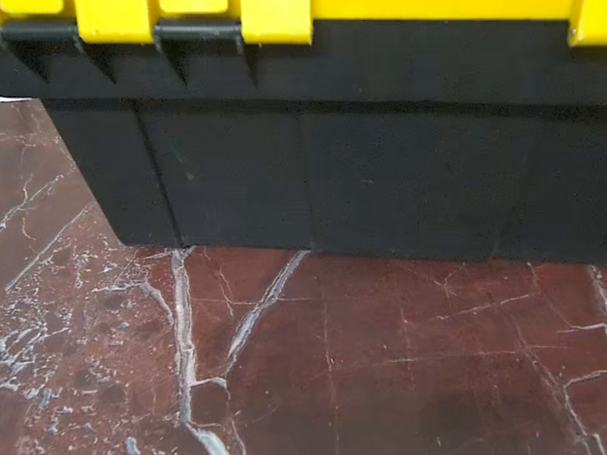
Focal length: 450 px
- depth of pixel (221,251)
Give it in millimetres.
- 264 mm
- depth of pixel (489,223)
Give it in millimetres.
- 217 mm
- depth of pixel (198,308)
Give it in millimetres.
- 238 mm
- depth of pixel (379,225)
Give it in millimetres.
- 229 mm
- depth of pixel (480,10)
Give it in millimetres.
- 140 mm
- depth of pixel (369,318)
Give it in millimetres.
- 225 mm
